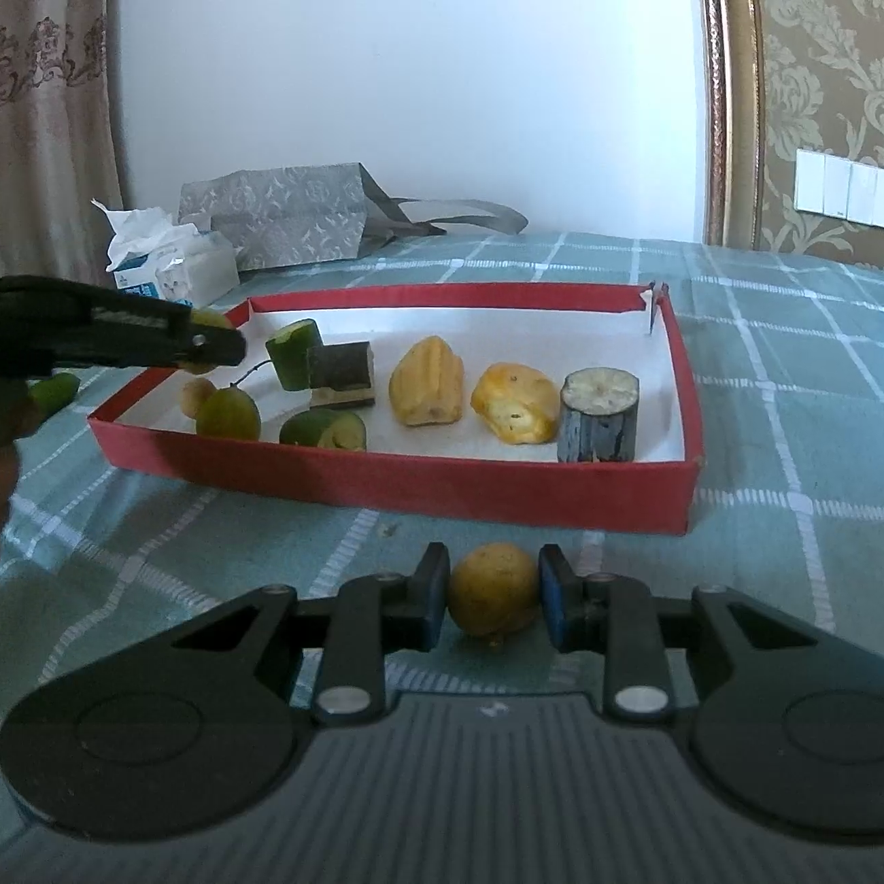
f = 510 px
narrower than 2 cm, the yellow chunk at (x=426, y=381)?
No
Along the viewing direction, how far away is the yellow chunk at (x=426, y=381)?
25.0 cm
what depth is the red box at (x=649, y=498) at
17.5 cm
